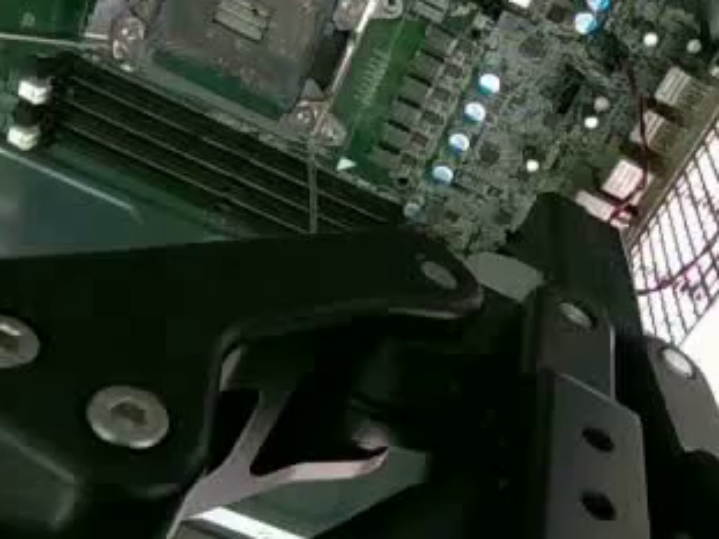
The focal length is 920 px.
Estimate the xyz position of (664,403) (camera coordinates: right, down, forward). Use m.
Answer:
(0.038, 0.017, 0.110)

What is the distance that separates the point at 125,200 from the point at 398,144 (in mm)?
117

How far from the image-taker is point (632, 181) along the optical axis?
0.326 m

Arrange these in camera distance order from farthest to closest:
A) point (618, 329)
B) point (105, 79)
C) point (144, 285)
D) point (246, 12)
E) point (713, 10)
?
point (105, 79), point (246, 12), point (713, 10), point (618, 329), point (144, 285)

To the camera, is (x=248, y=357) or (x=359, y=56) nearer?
(x=248, y=357)

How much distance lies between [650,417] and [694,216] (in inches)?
7.16

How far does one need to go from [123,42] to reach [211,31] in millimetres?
34

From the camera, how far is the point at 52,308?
0.084 metres

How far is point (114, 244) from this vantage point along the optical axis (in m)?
0.370

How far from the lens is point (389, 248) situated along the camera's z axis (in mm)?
113

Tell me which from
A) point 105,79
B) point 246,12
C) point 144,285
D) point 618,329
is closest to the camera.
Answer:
point 144,285

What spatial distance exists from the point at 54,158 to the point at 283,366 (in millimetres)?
319

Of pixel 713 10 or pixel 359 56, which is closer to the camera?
pixel 713 10

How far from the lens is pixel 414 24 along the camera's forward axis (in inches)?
13.41

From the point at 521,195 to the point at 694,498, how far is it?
10.93 inches

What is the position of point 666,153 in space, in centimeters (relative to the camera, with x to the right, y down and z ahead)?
(11.3, -4.3, 32.8)

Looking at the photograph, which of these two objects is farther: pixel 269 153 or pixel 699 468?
pixel 269 153

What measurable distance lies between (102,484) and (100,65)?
0.324 metres

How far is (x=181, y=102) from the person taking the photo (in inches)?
14.61

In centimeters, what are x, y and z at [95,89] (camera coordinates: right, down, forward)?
(-10.0, -6.9, 37.3)

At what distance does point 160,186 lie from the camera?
39.0 cm

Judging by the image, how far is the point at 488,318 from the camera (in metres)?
0.117

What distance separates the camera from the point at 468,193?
1.215 feet
